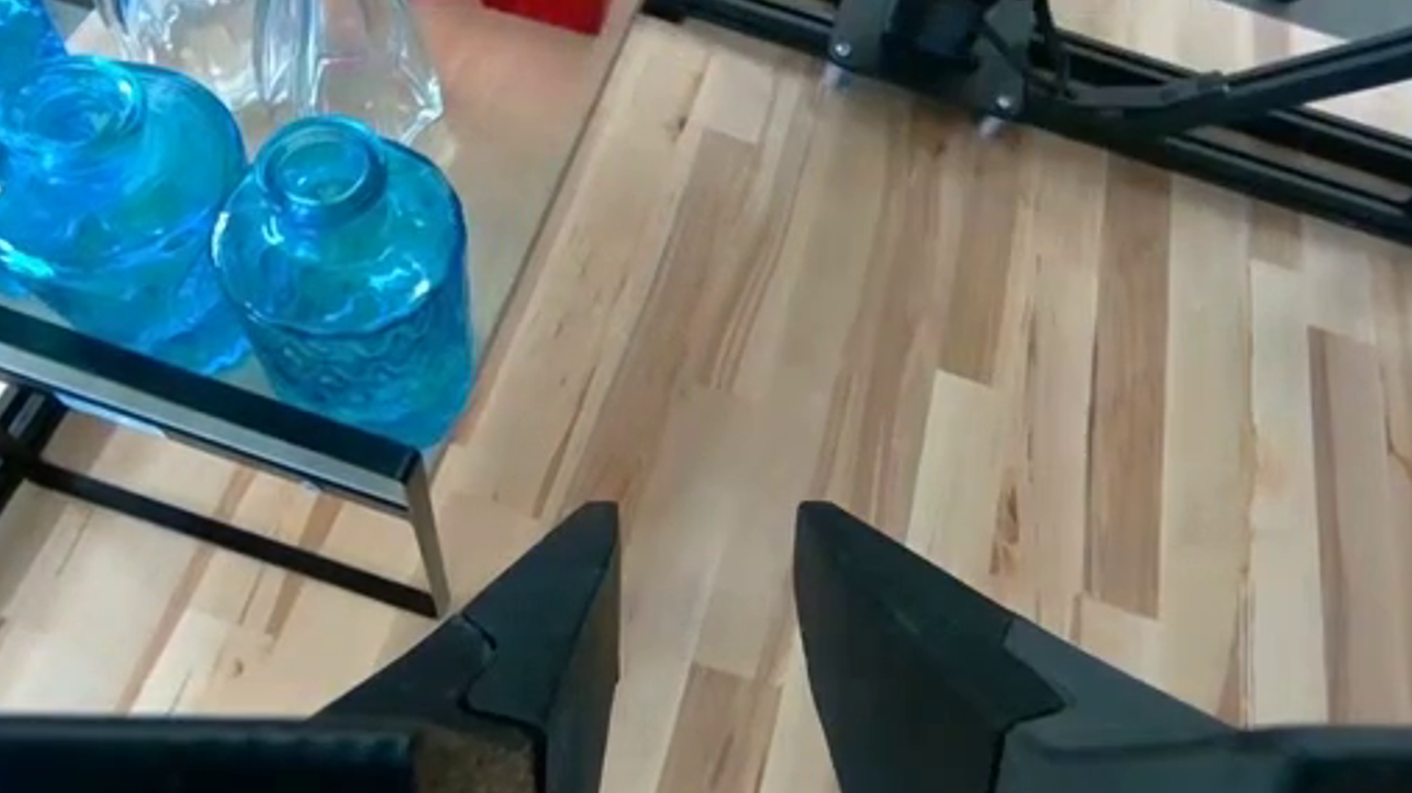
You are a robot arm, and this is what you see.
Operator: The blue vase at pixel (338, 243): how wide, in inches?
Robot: Roughly 2.5 inches.
